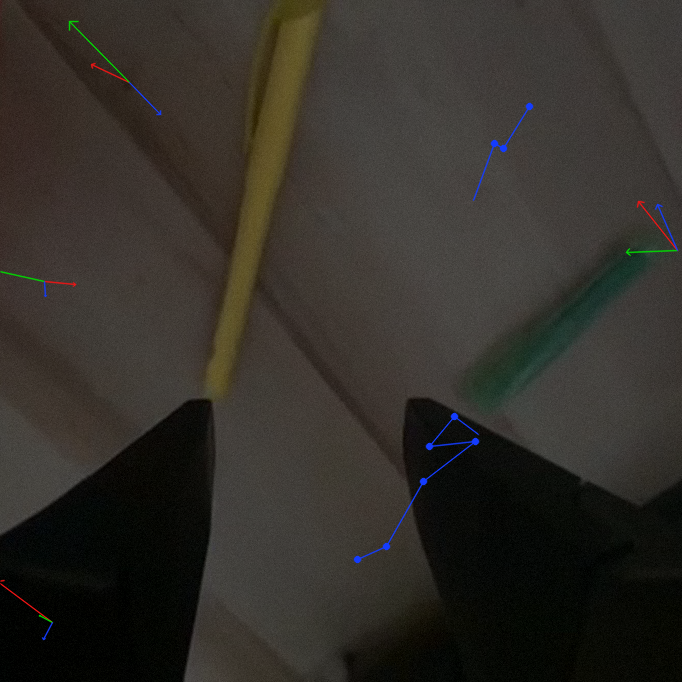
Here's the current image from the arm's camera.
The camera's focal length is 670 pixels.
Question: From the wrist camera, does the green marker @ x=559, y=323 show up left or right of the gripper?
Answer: right

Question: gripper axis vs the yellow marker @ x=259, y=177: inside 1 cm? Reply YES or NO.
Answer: NO.

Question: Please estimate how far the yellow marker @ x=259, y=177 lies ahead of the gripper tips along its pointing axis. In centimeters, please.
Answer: 11.5

